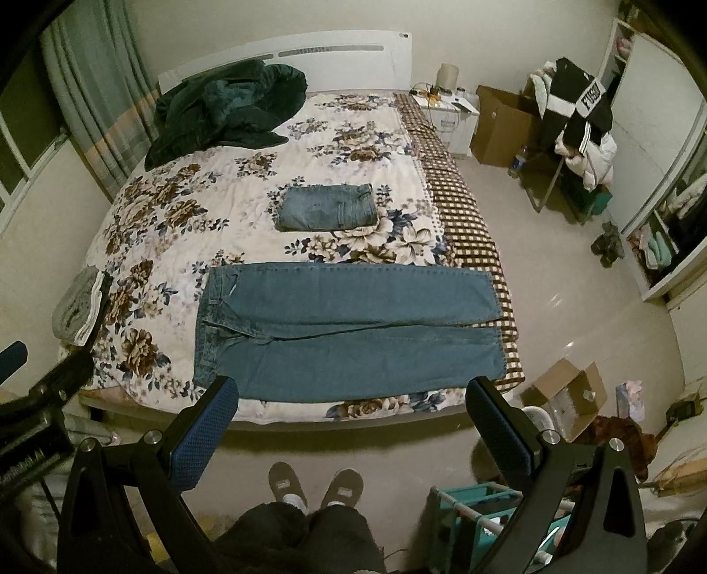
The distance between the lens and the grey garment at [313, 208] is 92.0cm.
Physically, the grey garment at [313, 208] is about 34.2cm in length.
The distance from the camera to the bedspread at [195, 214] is 94.7cm.
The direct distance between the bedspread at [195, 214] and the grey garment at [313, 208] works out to 51.5cm.
